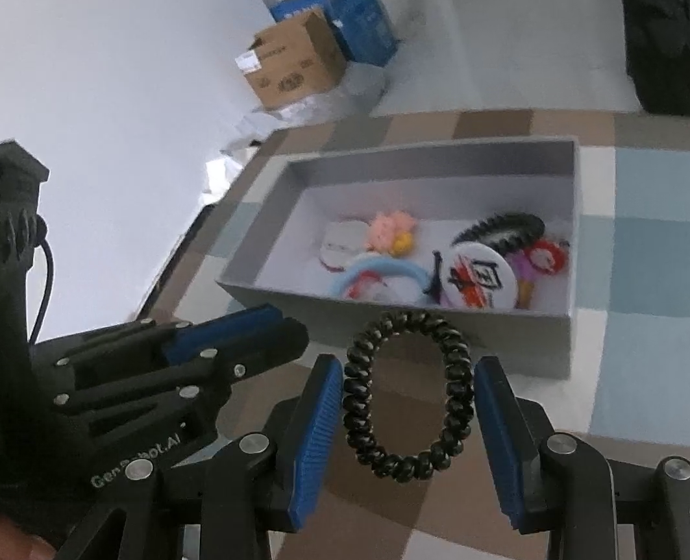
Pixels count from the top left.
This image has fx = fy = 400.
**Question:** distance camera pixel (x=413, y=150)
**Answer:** I'd say 20.7 cm.

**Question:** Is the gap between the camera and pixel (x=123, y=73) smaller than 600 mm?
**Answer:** nope

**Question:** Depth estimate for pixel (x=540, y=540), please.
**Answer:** The camera is 12.7 cm from pixel (x=540, y=540).

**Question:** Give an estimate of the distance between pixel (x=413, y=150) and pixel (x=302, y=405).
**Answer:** It comes to 15.7 cm.

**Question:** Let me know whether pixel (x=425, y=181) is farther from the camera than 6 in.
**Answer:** yep

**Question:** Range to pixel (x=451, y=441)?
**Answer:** It's about 11.0 cm away.

